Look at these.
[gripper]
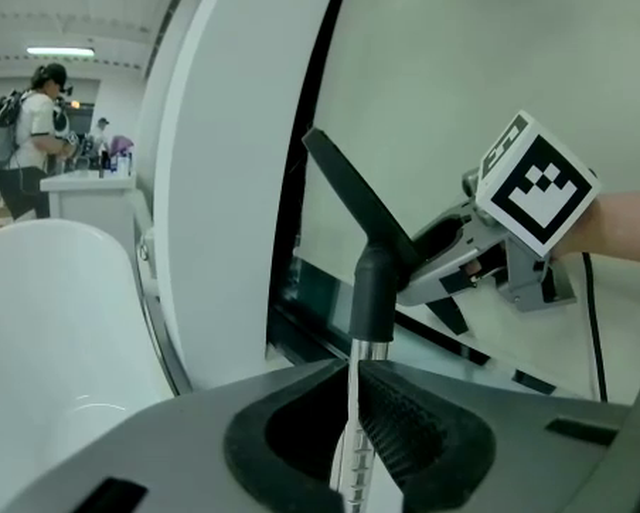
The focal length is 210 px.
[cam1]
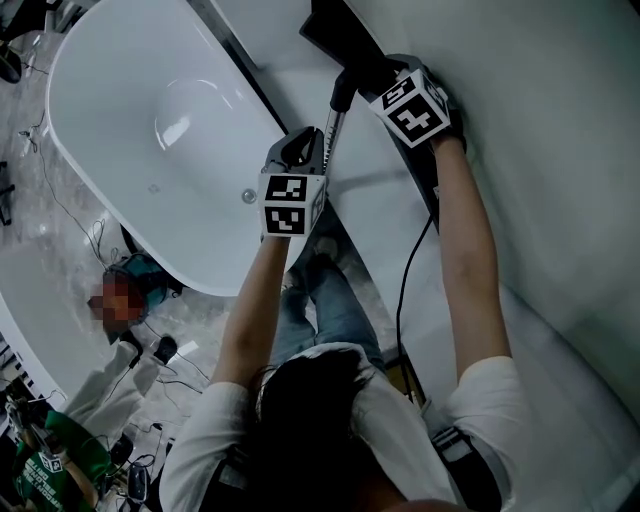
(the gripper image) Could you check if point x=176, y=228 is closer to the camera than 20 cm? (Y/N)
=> N.
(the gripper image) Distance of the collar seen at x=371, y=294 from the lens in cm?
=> 16.5 cm.
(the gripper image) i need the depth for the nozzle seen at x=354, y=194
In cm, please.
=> 18.1 cm.
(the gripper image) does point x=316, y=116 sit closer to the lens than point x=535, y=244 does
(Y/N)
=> N.
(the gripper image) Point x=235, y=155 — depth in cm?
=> 32.8 cm.
